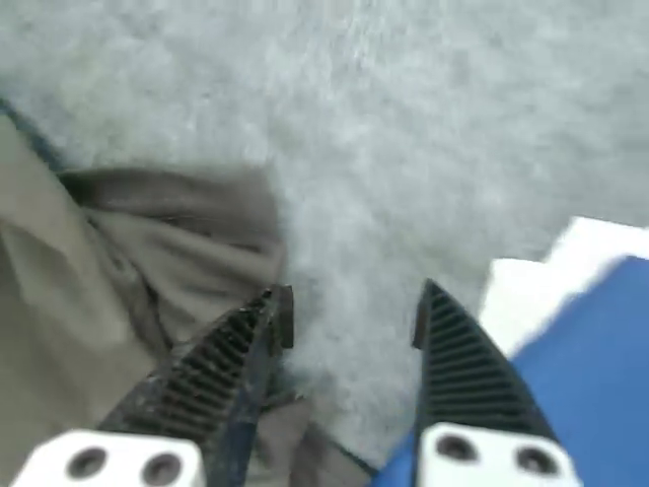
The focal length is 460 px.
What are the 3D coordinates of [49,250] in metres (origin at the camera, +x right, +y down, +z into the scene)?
(-0.086, 0.004, 0.147)

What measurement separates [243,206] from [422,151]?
60mm

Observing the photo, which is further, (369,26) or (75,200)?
(75,200)

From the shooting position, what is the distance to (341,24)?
0.128 m

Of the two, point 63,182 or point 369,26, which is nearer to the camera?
point 369,26

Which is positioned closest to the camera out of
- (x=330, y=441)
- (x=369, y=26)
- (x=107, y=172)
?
(x=369, y=26)

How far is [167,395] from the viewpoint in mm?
90

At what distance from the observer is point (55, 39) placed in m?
0.131

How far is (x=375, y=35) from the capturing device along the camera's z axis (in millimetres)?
128

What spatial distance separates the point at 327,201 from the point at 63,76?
86 mm

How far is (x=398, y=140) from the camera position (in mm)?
141

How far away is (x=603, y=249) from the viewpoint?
0.154 metres

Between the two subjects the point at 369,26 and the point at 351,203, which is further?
the point at 351,203

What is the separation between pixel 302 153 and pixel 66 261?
8.3 cm

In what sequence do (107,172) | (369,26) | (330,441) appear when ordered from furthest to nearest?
(330,441)
(107,172)
(369,26)

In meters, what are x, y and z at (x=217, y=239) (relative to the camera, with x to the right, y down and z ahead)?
(-0.034, 0.001, 0.157)

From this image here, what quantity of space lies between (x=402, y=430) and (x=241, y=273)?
9.9cm

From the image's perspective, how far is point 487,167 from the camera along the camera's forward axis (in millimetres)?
144

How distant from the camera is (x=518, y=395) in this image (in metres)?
0.089

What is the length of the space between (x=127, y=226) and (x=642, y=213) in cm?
16.8

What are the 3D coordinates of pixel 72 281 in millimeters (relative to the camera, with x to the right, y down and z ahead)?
(-80, 14, 151)

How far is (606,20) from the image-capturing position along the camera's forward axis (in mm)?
126

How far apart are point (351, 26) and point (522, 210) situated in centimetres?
7.9
